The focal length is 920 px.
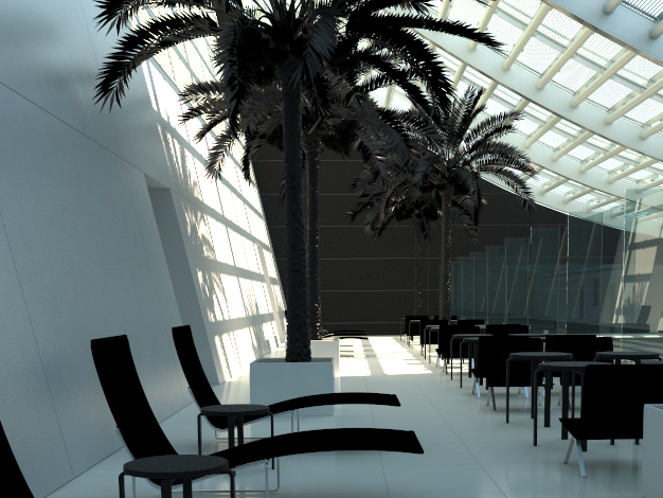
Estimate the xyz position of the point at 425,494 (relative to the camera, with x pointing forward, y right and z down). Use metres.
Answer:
(6.36, 0.66, 1.73)

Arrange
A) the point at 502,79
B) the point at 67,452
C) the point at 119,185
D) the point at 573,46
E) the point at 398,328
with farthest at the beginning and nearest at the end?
1. the point at 398,328
2. the point at 502,79
3. the point at 573,46
4. the point at 119,185
5. the point at 67,452

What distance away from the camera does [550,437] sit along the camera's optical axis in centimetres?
900

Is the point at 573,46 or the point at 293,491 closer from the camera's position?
the point at 293,491

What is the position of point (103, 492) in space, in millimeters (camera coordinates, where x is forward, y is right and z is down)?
(6622, -1673, 1766)

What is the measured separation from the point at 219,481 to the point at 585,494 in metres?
2.74

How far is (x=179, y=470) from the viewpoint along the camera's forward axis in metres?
4.66

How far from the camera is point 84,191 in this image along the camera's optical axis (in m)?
9.98

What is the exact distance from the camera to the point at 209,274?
17.4 metres

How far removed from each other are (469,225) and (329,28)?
75.5 feet

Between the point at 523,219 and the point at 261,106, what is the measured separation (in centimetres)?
2197

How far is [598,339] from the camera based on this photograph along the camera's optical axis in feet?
38.8

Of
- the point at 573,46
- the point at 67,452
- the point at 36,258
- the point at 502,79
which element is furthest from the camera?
the point at 502,79

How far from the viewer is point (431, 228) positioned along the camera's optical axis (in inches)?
1427

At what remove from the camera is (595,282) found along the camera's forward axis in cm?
1375

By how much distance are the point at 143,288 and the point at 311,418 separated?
8.71 feet

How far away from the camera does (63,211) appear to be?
354 inches

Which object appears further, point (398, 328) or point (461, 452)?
point (398, 328)

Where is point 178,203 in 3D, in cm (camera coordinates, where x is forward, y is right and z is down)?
(1602, -256, -71)

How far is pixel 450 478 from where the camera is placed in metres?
6.93

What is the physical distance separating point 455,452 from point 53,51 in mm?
5981

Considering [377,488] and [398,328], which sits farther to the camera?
[398,328]

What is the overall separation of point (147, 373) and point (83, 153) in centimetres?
248
